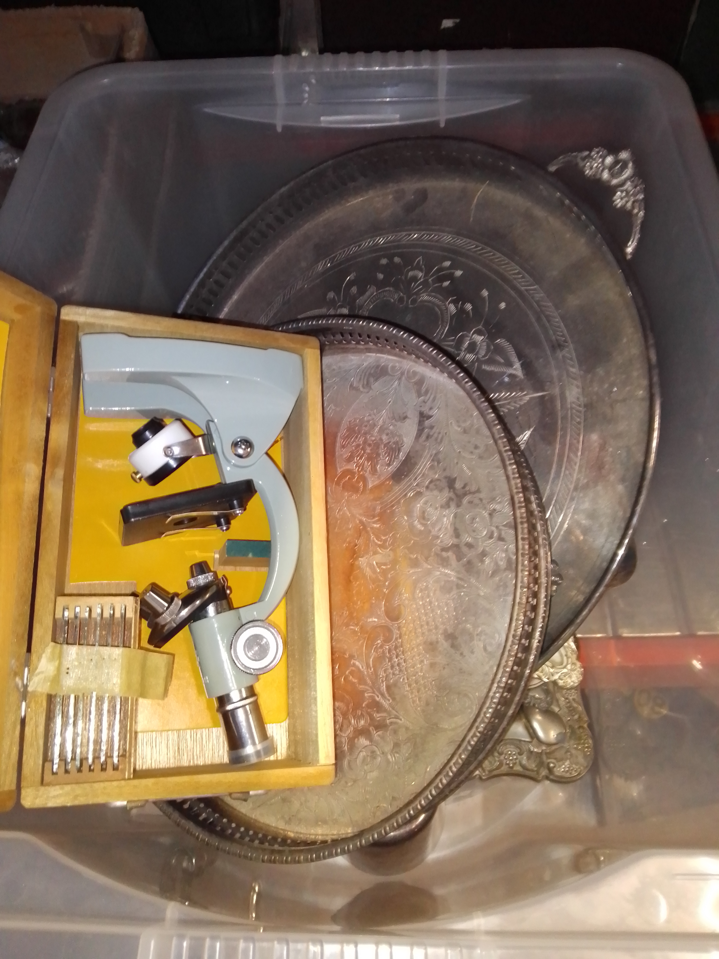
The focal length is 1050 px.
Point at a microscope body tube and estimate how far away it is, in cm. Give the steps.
Location: (230, 686)
Endpoints: (207, 609), (255, 760)
Size in the image = √((255 - 207)² + (760 - 609)²) = 158 px
Real size ≈ 8.6 cm
Depth = focal length × real size / size in the image = 1050 × 8.6 / 158 = 57.2 cm
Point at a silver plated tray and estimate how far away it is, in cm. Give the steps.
Location: (406, 597)
Endpoints: (357, 847), (449, 360)
Size in the image = √((449 - 357)² + (847 - 360)²) = 496 px
Real size ≈ 30.2 cm
Depth = focal length × real size / size in the image = 1050 × 30.2 / 496 = 63.9 cm
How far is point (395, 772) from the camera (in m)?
0.618
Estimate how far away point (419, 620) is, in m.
0.638
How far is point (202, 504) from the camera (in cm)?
57.3
